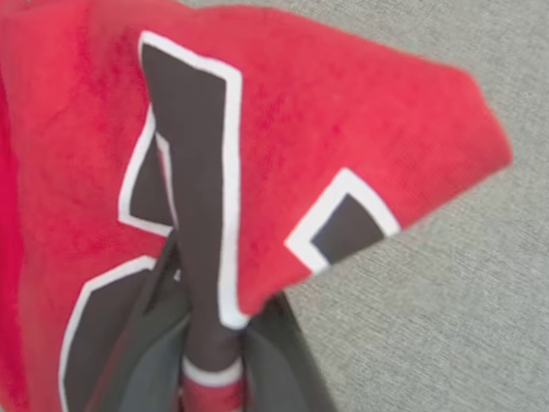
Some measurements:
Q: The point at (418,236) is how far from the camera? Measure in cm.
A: 23.0 centimetres
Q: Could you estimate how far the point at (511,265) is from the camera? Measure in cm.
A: 23.6 centimetres
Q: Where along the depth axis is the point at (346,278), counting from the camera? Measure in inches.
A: 8.7 inches
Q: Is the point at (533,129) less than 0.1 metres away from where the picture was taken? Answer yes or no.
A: no
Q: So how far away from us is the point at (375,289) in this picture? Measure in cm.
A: 22.2 centimetres
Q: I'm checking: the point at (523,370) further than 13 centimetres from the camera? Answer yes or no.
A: yes
